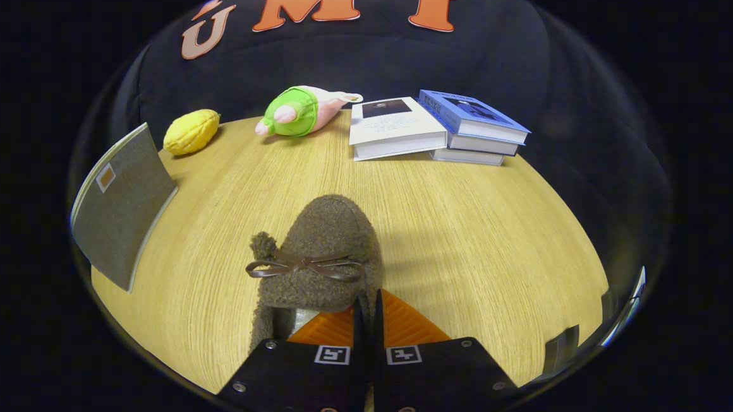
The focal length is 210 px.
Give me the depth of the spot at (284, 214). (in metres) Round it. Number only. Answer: 0.26
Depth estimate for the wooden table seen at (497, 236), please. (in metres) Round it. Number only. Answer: 0.23
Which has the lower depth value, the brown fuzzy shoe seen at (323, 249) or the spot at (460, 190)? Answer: brown fuzzy shoe seen at (323, 249)
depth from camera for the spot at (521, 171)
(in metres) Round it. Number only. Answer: 0.36
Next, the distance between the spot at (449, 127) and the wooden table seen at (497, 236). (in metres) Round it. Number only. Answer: 0.22
